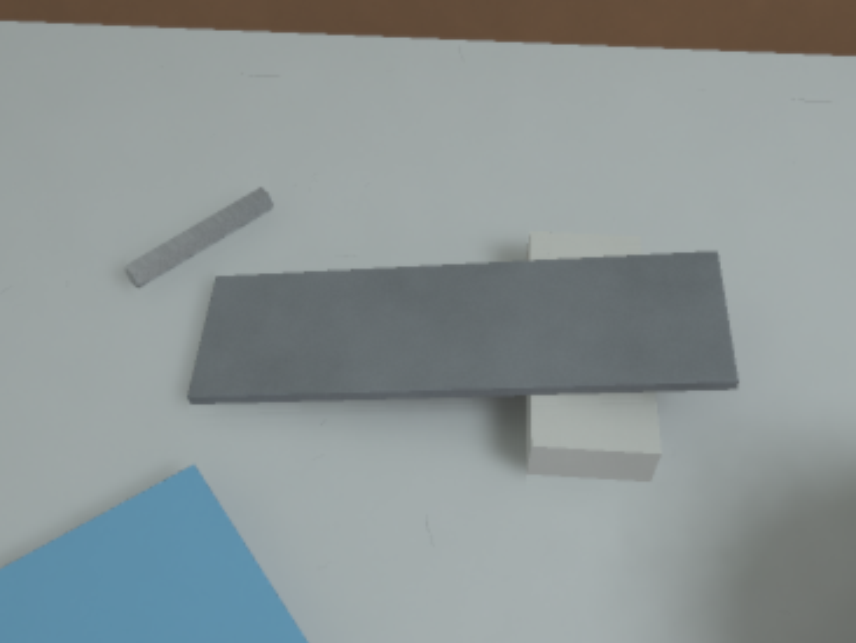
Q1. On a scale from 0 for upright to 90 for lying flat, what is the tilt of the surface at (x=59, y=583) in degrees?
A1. 90 degrees.

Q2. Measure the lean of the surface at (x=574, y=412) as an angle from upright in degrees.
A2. 90 degrees.

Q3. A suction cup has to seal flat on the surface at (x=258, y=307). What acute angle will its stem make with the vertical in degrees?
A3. 9 degrees.

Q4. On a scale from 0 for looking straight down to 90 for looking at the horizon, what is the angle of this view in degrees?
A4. 39 degrees.

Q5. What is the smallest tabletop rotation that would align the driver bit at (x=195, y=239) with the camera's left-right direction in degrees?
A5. 42 degrees.

